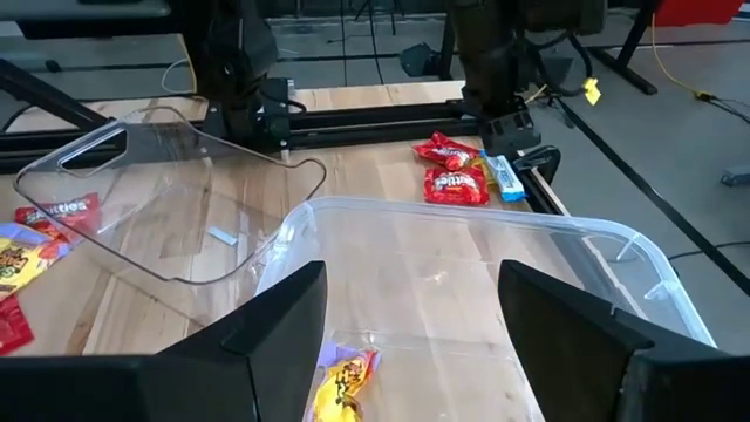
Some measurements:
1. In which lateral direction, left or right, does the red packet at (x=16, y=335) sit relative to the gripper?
Left
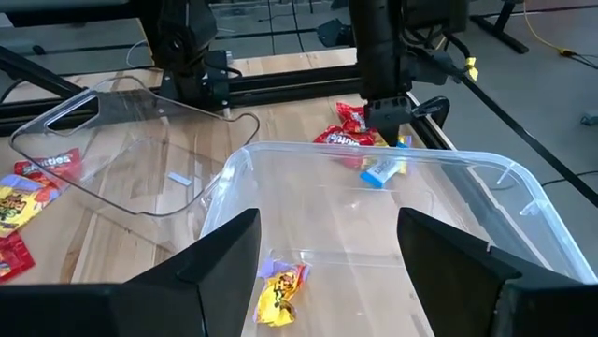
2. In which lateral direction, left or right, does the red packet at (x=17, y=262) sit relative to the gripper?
Left
